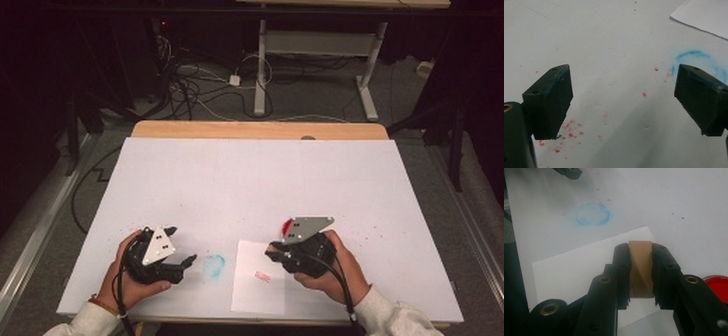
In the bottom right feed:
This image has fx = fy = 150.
What's the z-distance of the tan wooden block near (x=640, y=269) from the camera? A rough figure will do.
Answer:
4 inches
Give the depth of the paper near (x=580, y=269) relative to the camera. A rough figure will do.
Answer:
7 inches
Does pixel (x=714, y=281) lie beyond 3 inches of the camera?
Answer:
Yep
How do pixel (x=652, y=313) and pixel (x=678, y=263) compare, which is closer to the camera?
Answer:
Pixel (x=652, y=313)
